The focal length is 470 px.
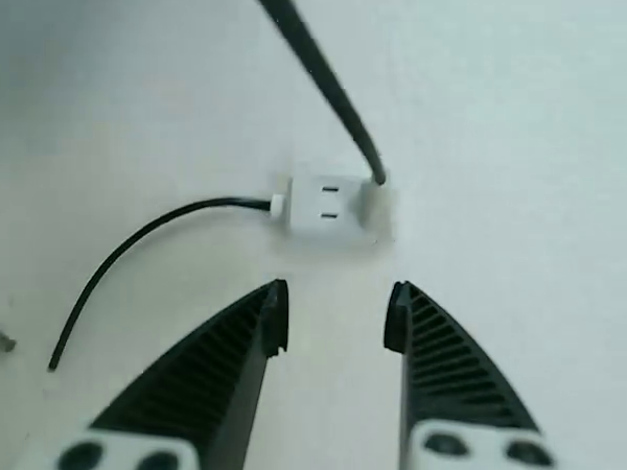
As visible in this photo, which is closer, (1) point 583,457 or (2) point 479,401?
(2) point 479,401

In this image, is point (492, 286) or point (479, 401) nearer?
point (479, 401)

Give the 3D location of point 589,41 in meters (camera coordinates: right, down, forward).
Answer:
(0.141, -0.099, 0.245)

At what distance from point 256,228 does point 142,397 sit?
0.13 metres

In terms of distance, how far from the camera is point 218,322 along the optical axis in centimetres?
11.3

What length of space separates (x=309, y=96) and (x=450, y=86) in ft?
0.23

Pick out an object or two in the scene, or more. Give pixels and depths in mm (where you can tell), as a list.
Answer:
- lone outlet socket [328, 207]: 204 mm
- cord [133, 238]

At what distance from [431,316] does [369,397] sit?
104 millimetres

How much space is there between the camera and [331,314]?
8.30 inches

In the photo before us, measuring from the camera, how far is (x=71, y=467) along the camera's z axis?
0.07 metres

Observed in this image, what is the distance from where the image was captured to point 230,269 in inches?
8.41

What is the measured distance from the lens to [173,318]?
20.9 cm

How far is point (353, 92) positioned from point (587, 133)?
116 mm

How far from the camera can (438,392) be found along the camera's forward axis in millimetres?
89

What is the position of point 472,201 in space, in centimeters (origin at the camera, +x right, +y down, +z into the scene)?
(7.5, -1.6, 22.5)

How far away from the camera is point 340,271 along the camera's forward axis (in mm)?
215

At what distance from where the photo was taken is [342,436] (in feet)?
0.66

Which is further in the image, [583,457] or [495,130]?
[495,130]
